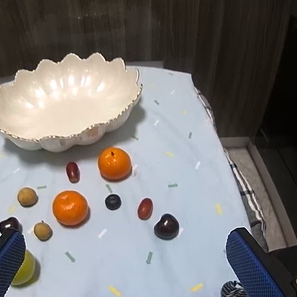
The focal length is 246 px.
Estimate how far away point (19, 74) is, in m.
0.472
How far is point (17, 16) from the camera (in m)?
0.578
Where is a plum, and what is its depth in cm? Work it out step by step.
Location: (167, 226)
Endpoints: (160, 238), (175, 218)
Apparent size = √((175 − 160)² + (238 − 218)²) = 25 px
True size ≈ 3.0 cm
Depth = focal length × true size / apparent size = 246 × 3.0 / 25 = 29.5 cm
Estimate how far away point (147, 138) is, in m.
0.409
